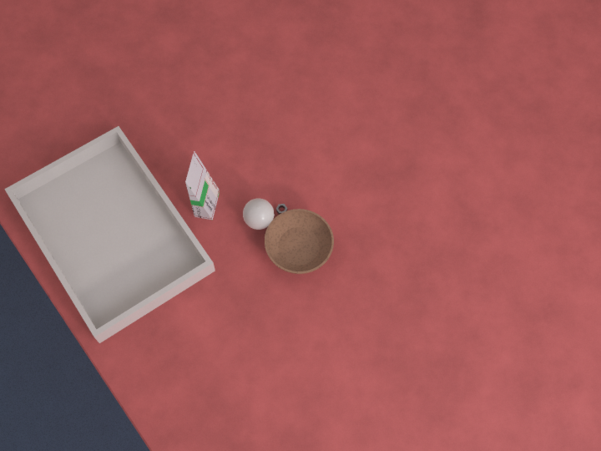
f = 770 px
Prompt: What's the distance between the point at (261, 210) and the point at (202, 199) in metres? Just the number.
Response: 0.075

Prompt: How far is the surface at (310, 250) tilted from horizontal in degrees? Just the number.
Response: 0

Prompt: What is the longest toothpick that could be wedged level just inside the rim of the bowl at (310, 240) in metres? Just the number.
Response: 0.082

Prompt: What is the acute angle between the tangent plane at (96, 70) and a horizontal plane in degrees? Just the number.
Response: 0

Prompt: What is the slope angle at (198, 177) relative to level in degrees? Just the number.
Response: 77

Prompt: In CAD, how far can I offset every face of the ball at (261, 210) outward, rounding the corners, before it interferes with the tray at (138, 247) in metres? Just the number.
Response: 0.064

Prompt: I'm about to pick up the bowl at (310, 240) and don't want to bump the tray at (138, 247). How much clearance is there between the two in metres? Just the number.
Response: 0.067

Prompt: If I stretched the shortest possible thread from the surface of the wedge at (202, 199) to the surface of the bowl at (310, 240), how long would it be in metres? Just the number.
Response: 0.077

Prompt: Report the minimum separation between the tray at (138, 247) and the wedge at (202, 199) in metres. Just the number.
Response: 0.018

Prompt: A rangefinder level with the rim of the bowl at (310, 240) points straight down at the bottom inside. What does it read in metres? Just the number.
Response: 0.018

